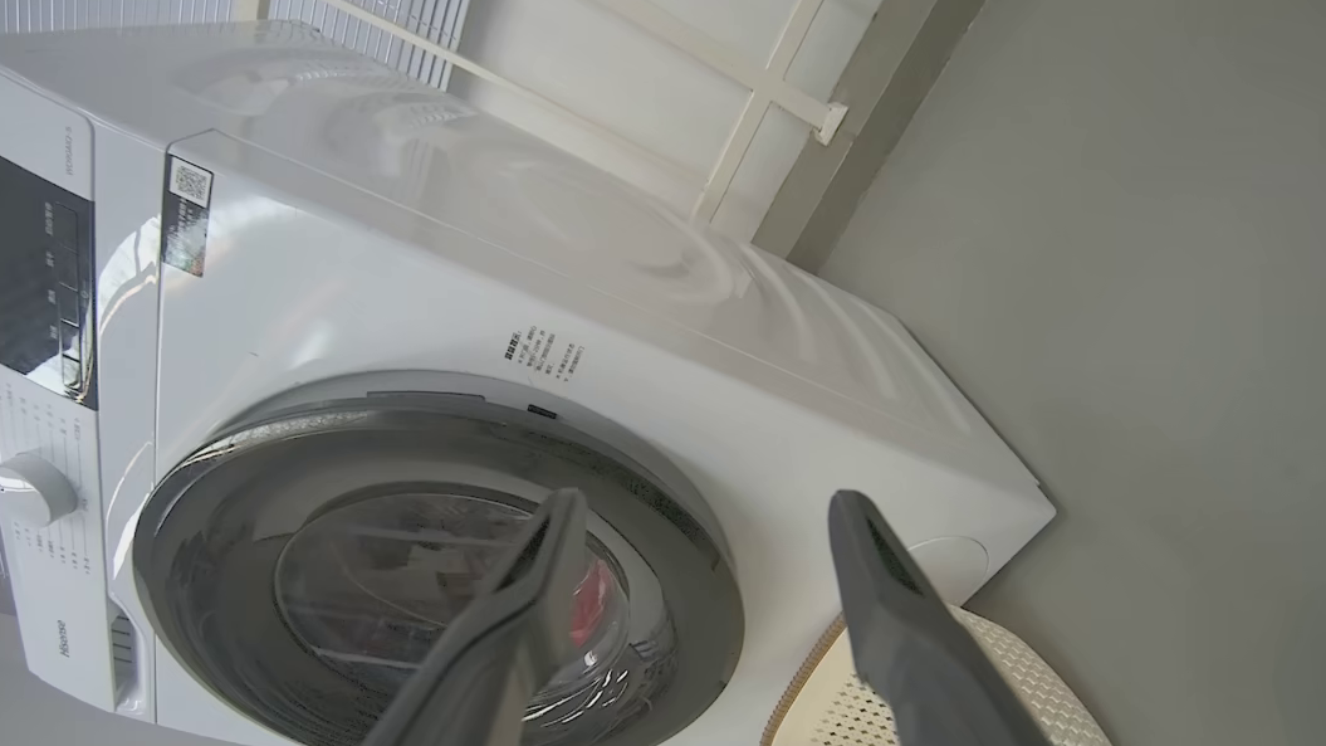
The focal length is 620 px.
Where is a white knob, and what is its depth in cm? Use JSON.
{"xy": [34, 488], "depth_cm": 43.7}
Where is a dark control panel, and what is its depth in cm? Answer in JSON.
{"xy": [28, 284], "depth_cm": 36.8}
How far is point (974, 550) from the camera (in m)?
0.566
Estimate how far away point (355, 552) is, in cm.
51.0
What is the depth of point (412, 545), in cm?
51.1
